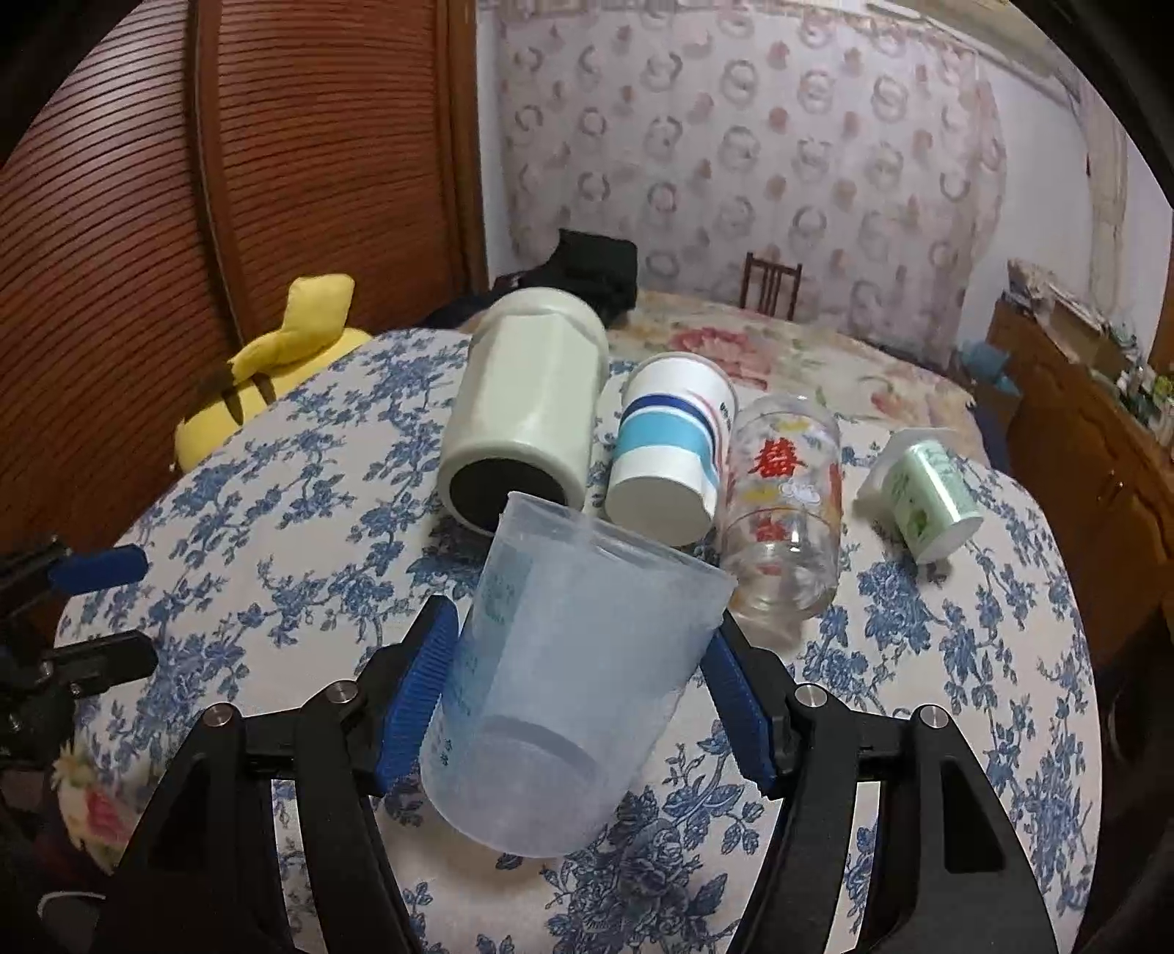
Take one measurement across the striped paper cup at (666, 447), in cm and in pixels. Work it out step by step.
Physical size ~ 5.4 cm
Edge pixels: (618, 438), (726, 460)
Size in the image = sqrt((726 - 618)**2 + (460 - 438)**2) = 110 px
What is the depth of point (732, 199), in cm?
154.4
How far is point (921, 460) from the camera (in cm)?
20.0
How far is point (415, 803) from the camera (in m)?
0.130
